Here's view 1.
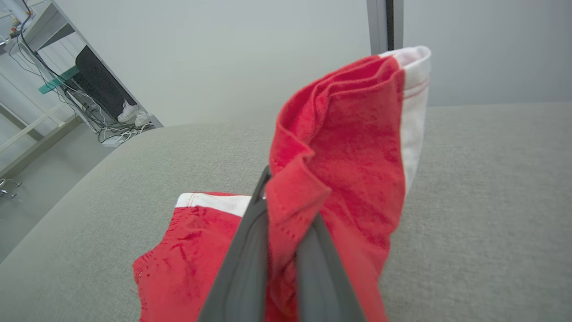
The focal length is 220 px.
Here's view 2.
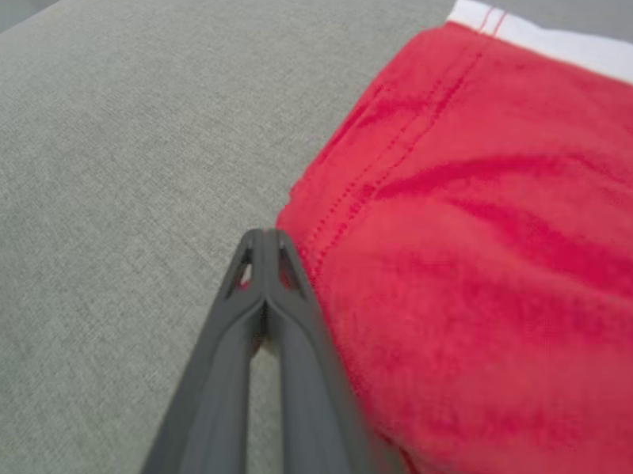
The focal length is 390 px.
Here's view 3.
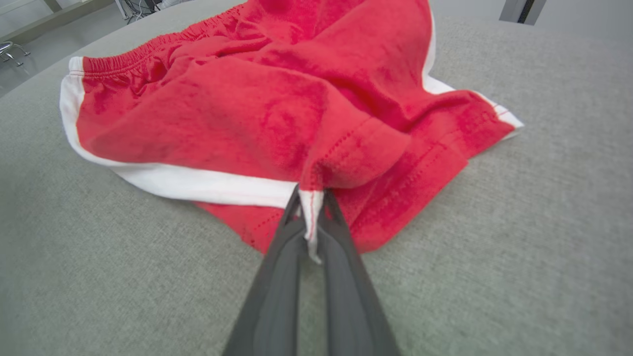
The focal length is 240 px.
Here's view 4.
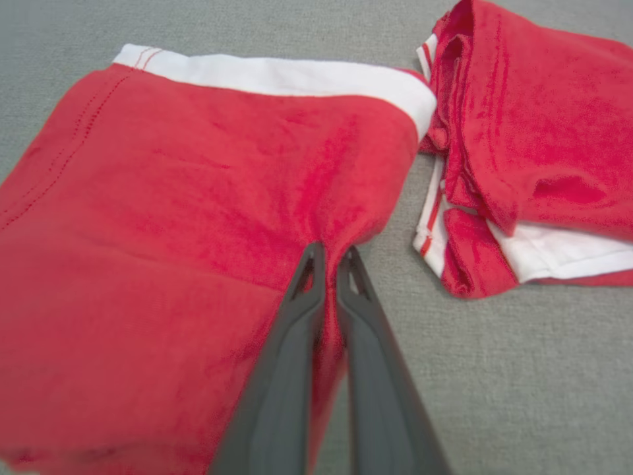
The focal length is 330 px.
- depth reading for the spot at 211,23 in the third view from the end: 27.4 cm
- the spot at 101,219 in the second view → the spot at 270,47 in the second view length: 15.2 cm
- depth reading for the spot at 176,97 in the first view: 87.9 cm
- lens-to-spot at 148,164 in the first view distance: 39.4 cm
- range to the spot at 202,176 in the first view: 30.7 cm
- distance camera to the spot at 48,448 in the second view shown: 12.7 cm
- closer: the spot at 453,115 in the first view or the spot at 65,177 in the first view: The spot at 453,115 in the first view
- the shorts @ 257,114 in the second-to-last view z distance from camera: 10.8 cm
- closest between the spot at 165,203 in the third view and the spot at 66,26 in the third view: The spot at 165,203 in the third view
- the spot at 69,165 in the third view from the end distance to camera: 19.7 cm
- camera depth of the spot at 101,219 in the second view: 17.3 cm
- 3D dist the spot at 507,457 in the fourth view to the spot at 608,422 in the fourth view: 4.8 cm
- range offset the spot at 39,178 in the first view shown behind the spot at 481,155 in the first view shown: 149.0 cm
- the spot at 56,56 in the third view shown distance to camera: 151.9 cm
